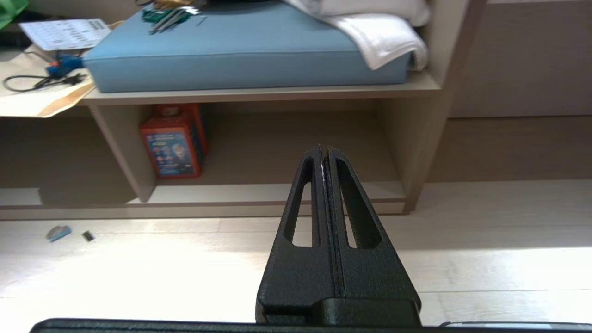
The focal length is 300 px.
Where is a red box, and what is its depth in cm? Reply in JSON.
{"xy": [169, 132], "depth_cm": 86.5}
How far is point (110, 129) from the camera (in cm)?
73.2
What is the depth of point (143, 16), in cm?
75.1
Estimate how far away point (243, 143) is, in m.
1.100
